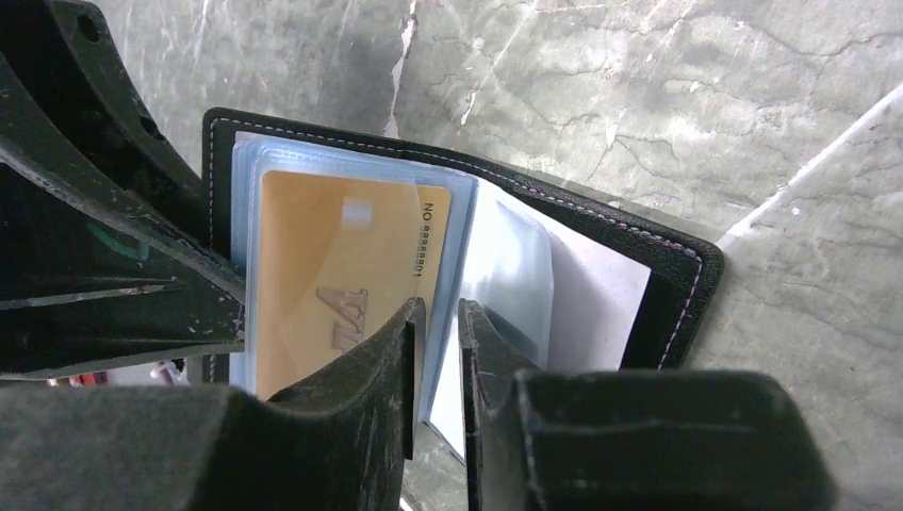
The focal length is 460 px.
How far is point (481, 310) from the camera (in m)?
0.132
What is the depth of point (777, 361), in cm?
9.7
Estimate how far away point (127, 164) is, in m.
0.141
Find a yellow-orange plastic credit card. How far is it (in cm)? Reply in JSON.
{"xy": [329, 256], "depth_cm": 13.4}
